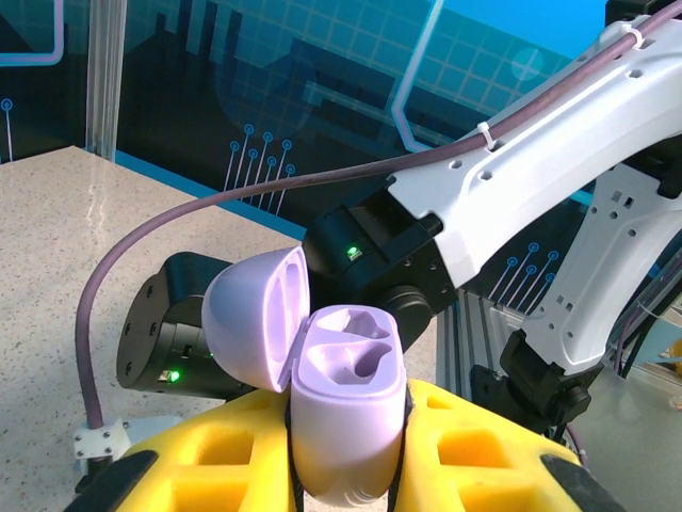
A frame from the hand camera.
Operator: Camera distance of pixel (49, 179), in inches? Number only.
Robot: 24.7
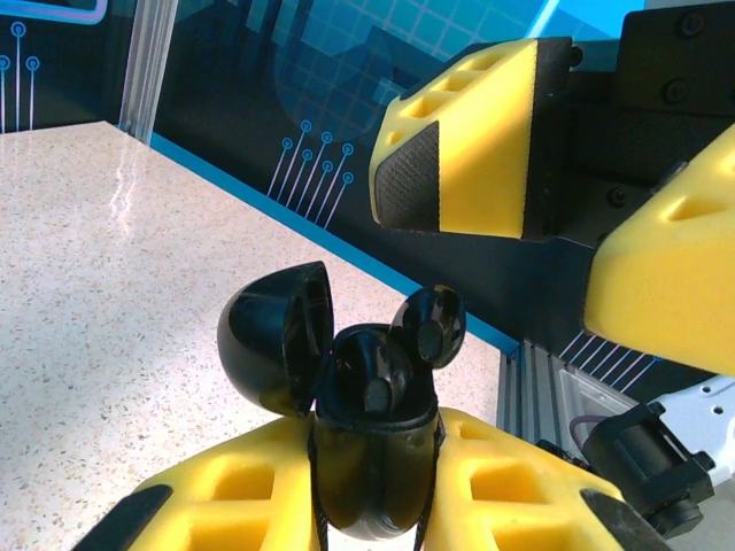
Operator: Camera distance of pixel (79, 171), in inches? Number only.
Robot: 22.1
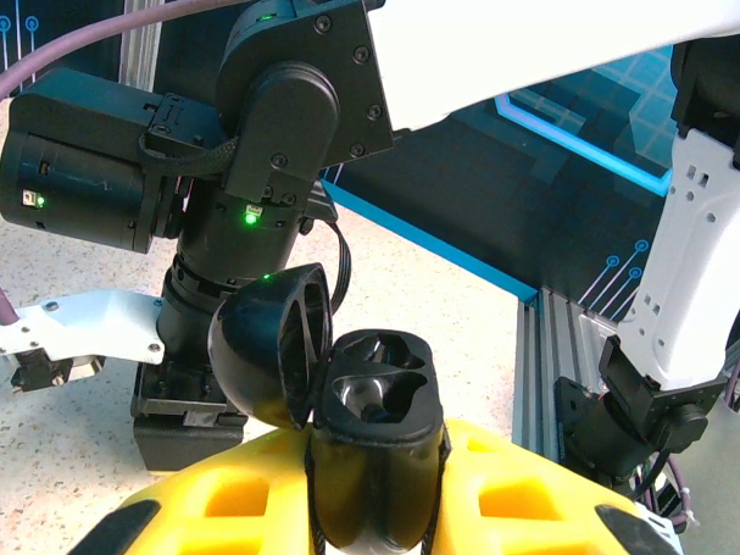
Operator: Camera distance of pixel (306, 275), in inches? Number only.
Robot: 3.6
